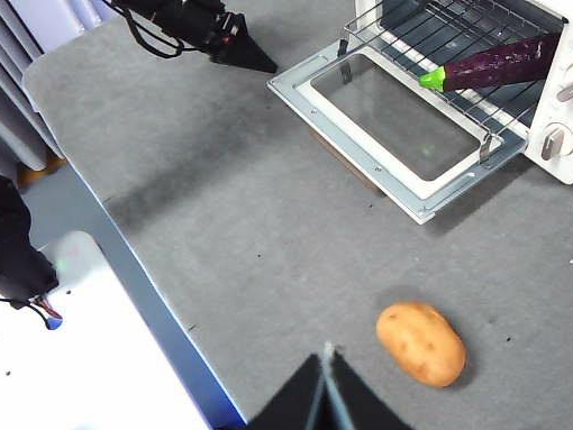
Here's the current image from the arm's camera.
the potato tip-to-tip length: 8.9 cm
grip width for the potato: 6.2 cm
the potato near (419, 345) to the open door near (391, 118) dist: 33.5 cm
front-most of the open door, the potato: the potato
